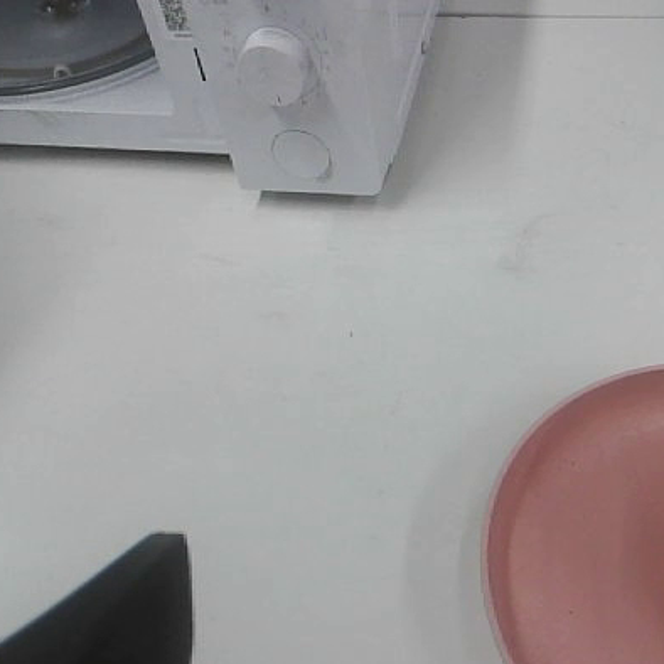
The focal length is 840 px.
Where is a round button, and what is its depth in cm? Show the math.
Location: (275, 68)
Endpoints: (249, 93), (300, 42)
Apparent span = √((300 − 249)² + (93 − 42)²) = 72 px
Real span ≈ 4.0 cm
Depth = focal length × real span / apparent span = 840 × 4.0 / 72 = 46.7 cm
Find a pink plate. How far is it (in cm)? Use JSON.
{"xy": [590, 492], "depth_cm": 39.3}
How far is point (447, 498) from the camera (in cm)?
40.5
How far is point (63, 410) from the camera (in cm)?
45.4
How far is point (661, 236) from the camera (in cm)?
51.0
